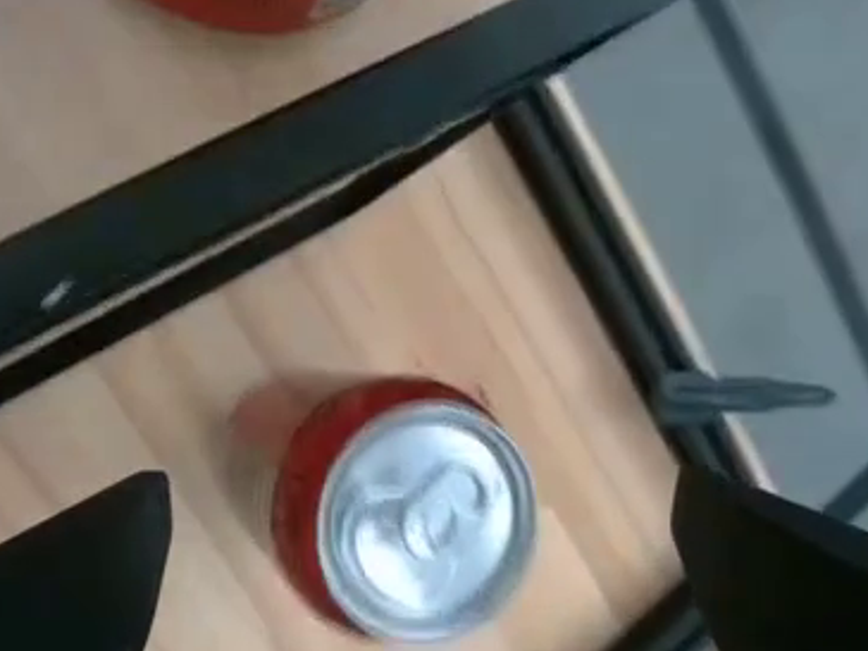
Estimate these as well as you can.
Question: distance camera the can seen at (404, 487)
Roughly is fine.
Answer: Roughly 0.18 metres from the viewpoint.

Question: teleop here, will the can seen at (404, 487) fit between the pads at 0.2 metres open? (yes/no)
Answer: Yes

